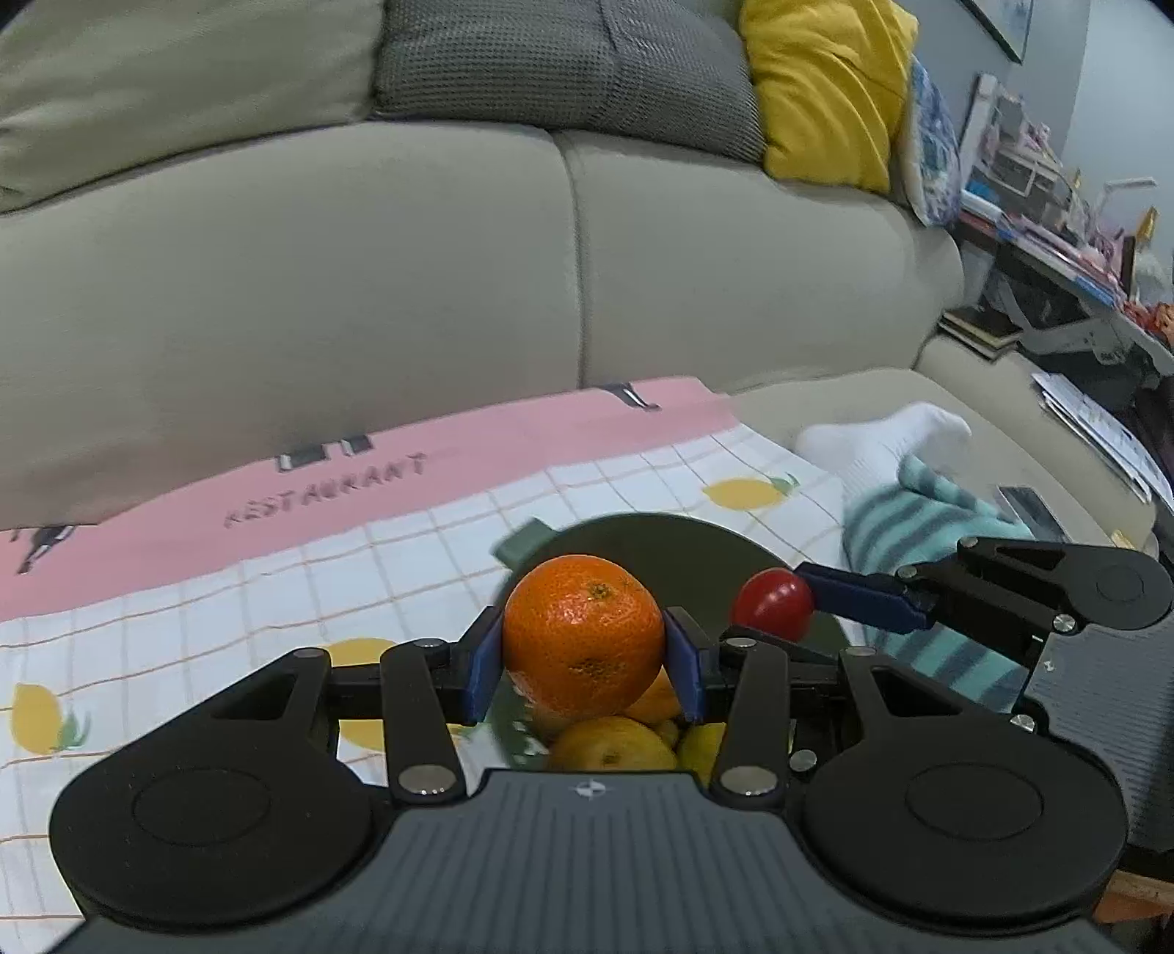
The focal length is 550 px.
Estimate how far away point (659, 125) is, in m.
0.509
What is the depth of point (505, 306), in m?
0.481
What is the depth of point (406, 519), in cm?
37.4
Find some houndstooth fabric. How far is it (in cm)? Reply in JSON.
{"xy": [654, 71], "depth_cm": 45.8}
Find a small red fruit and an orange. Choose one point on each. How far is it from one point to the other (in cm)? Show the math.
Small red fruit: pixel (776, 604), depth ≈ 16.9 cm
Orange: pixel (580, 627), depth ≈ 12.4 cm
Gap in the image plane ≈ 6.3 cm
Depth gap = 16.9 - 12.4 = 4.5 cm
Total distance = √(gap in the image plane² + depth gap²) = √(6.3² + 4.5²) = 7.7 cm
